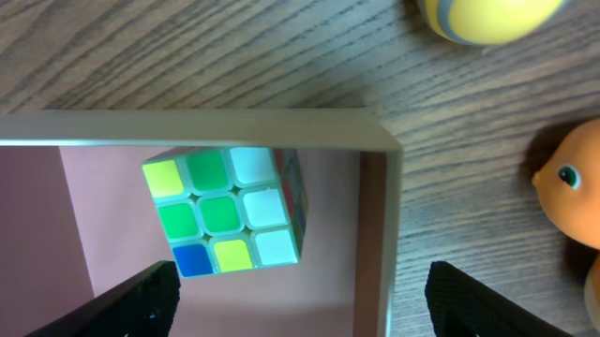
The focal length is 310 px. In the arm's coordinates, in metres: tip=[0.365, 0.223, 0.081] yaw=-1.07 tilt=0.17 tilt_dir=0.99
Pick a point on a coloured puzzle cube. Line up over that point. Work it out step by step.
Coloured puzzle cube: at (228, 190)
Going straight down, the gripper lands at: (305, 218)
Error right in the picture: about -0.031 m
Error up in the picture: about 0.017 m
Picture right, in the arm's axes = (cos(yaw), sin(yaw)) = (cos(-1.07), sin(-1.07)) = (0.480, -0.877)
Picture up, in the arm's axes = (-sin(yaw), cos(yaw)) = (0.877, 0.480)
Move = error right * picture right + error up * picture up = -0.031 * (0.480, -0.877) + 0.017 * (0.877, 0.480) = (0.000, 0.035) m
Target = tip + move = (0.365, 0.223) + (0.000, 0.035) = (0.365, 0.258) m
Distance to move = sqrt(0.000^2 + 0.035^2) = 0.035 m
Lined up before the move (within 0.02 m)? 0.035 >= 0.02, so no
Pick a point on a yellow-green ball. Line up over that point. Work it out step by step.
Yellow-green ball: at (472, 21)
Going straight down, the gripper lands at: (305, 218)
Error right in the picture: about 0.059 m
Error up in the picture: about 0.081 m
Picture right, in the arm's axes = (cos(yaw), sin(yaw)) = (cos(-1.07), sin(-1.07)) = (0.480, -0.877)
Picture up, in the arm's axes = (-sin(yaw), cos(yaw)) = (0.877, 0.480)
Move = error right * picture right + error up * picture up = 0.059 * (0.480, -0.877) + 0.081 * (0.877, 0.480) = (0.099, -0.013) m
Target = tip + move = (0.365, 0.223) + (0.099, -0.013) = (0.464, 0.210) m
Distance to move = sqrt(0.099^2 + (-0.013)^2) = 0.100 m
Lined up before the move (within 0.02 m)? 0.100 >= 0.02, so no
